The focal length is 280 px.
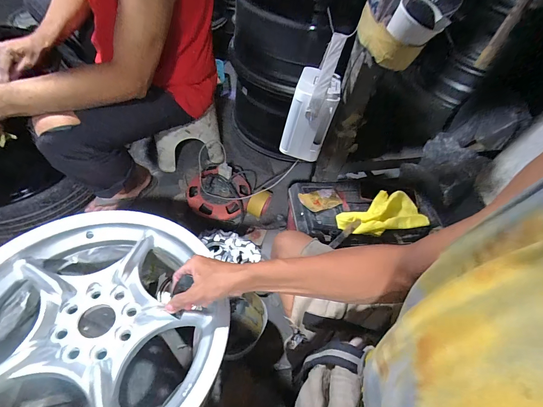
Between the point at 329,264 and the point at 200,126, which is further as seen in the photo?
the point at 200,126

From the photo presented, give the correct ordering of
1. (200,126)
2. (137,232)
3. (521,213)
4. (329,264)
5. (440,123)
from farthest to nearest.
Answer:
(440,123) > (200,126) > (137,232) > (329,264) > (521,213)

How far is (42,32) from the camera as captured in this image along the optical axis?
634 millimetres

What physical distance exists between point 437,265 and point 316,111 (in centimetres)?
40.6

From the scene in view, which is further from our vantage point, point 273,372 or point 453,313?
point 273,372

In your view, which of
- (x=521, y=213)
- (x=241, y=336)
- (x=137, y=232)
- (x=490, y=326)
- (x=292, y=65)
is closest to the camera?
(x=490, y=326)

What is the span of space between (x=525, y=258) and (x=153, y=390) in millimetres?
585

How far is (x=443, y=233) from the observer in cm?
35.4

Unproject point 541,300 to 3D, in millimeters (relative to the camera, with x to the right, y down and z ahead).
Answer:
(180, 65, 198)

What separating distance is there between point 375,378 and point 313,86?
538 mm

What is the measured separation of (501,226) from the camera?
0.852 feet

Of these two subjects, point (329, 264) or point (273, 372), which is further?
point (273, 372)

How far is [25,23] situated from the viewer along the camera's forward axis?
1.106m

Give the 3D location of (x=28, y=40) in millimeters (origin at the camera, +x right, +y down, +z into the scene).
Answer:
(-569, -380, 627)

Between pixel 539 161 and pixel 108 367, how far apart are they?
56.1 cm

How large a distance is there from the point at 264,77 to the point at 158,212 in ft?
1.761

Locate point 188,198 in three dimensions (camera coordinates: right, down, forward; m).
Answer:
(-0.268, -0.016, 0.886)

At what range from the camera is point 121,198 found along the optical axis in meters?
0.886

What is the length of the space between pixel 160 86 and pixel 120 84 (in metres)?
0.153

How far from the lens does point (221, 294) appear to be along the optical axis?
414mm

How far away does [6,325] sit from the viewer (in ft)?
1.456

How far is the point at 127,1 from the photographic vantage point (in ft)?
1.614

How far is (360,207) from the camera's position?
31.41 inches
